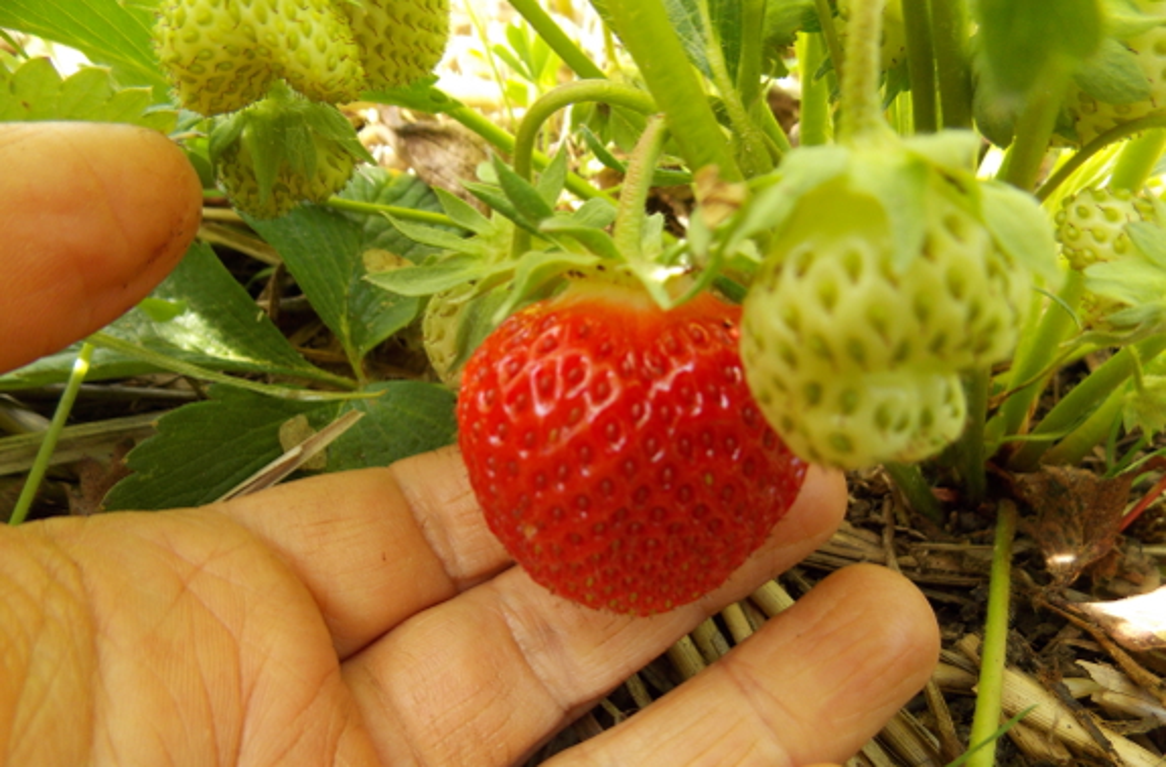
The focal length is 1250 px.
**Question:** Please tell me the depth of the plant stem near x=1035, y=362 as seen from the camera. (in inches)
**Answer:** 8.2 inches, roughly.

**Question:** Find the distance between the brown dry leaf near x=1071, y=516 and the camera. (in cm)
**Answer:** Its depth is about 20.8 centimetres.

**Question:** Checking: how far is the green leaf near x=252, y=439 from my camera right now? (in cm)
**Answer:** It's 22.7 centimetres away.

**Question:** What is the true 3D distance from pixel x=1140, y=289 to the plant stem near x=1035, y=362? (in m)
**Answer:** Looks like 0.047 metres.

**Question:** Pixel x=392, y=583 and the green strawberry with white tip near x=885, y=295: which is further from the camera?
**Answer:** I'd go with pixel x=392, y=583.

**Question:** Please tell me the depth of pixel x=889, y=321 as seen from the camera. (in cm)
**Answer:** It's 12.3 centimetres away.

